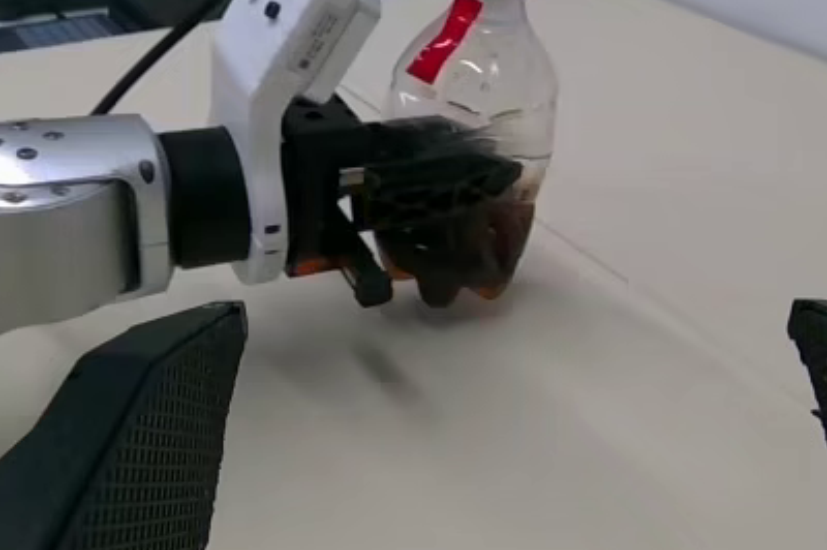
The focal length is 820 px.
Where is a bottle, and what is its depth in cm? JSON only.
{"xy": [476, 69], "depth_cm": 31.5}
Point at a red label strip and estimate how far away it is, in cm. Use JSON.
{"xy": [468, 7], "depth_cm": 31.4}
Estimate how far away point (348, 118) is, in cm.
29.1
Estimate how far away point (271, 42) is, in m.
0.251
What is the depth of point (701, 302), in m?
0.399
